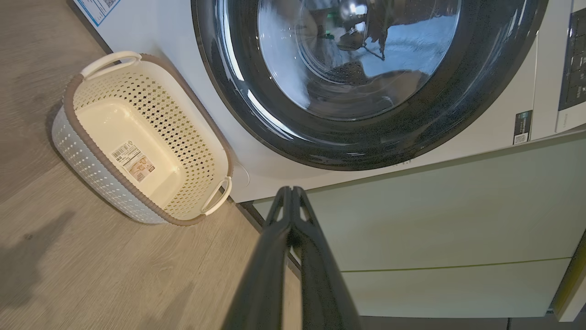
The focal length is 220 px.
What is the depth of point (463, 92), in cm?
34.0
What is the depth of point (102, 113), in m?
0.442
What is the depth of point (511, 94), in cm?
33.6
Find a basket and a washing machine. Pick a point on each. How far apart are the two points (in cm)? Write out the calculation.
Basket: pixel (139, 140), depth ≈ 49.6 cm
Washing machine: pixel (353, 90), depth ≈ 40.8 cm
Offset across the image ≈ 46.4 cm
Depth offset = 49.6 - 40.8 = 8.8 cm
Total distance = √(offset across the image² + depth offset²) = √(46.4² + 8.8²) = 47.2 cm
